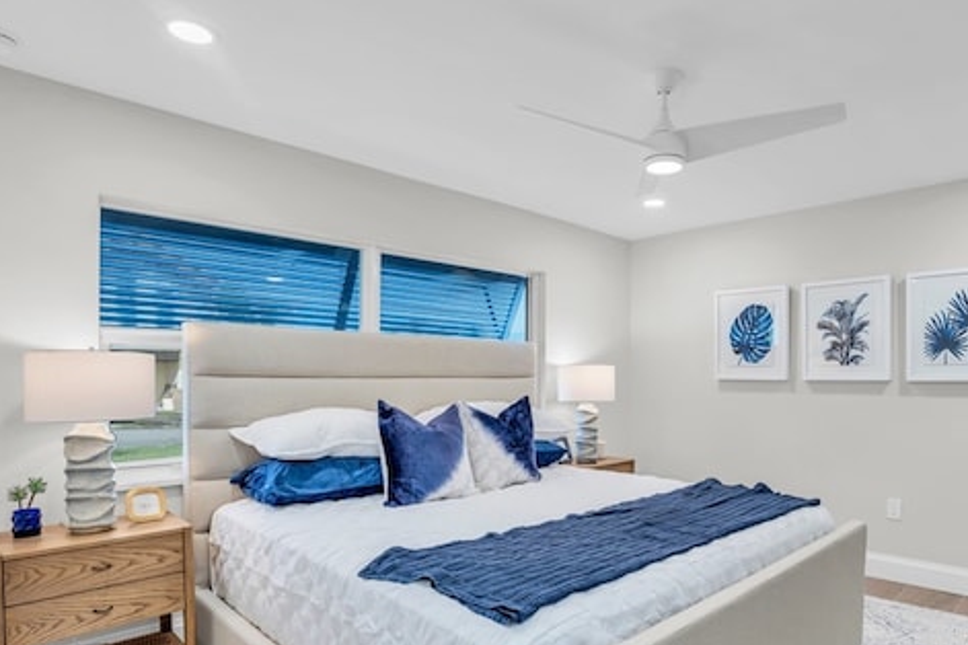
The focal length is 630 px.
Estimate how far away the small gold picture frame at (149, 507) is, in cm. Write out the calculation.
Edge pixels: (124, 505), (167, 505)
Physical size ≈ 17.4 cm
Size in pixels = 167 - 124 = 43 px
Depth = focal length · physical size / size in pixels = 630 · 17.4 / 43 = 254.9 cm
